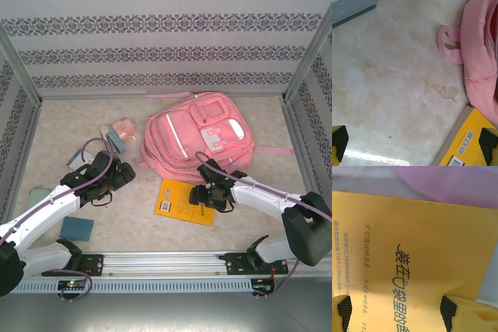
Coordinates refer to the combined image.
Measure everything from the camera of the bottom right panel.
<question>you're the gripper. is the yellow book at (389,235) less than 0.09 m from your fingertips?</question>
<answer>yes</answer>
